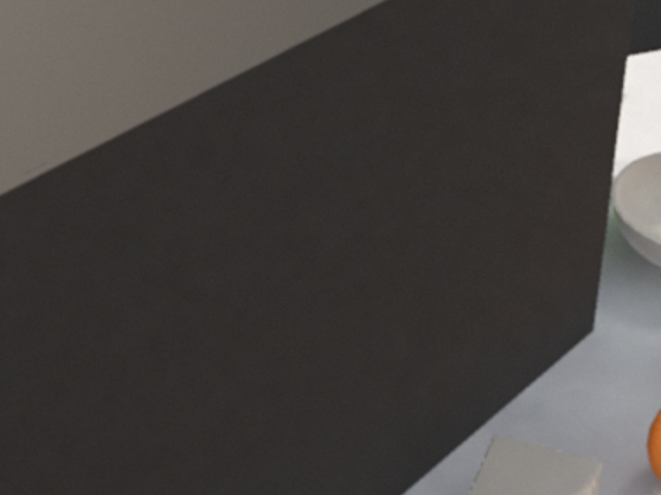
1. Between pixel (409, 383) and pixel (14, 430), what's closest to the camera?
pixel (14, 430)
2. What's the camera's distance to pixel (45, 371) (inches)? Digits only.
18.6
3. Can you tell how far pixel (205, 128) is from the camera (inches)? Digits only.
18.8
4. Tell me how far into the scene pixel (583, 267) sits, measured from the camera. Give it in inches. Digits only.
30.4
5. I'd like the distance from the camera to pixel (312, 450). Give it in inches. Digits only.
24.9
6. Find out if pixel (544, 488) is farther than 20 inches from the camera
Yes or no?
Yes
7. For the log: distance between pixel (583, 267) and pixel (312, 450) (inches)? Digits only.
9.4
